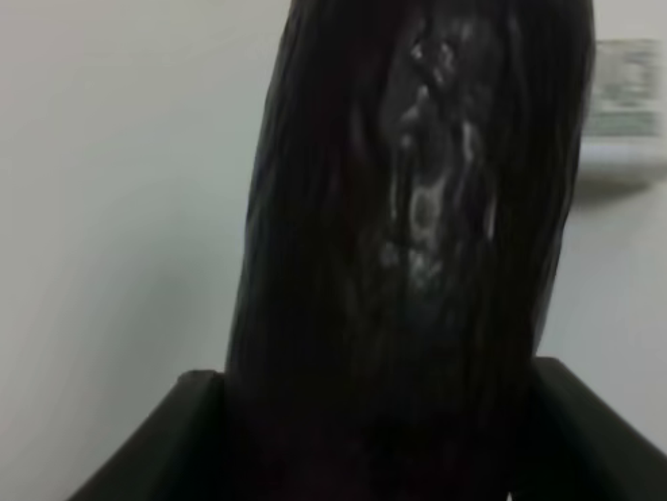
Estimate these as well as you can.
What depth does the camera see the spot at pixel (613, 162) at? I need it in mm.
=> About 251 millimeters.
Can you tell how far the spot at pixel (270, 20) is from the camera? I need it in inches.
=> About 12.4 inches.
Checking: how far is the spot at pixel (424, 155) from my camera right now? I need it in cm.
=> About 9.3 centimeters.
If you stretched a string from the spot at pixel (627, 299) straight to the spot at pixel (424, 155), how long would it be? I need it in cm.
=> About 21.9 centimeters.
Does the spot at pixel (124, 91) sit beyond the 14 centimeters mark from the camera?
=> Yes.
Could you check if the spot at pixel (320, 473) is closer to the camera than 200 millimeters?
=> Yes.
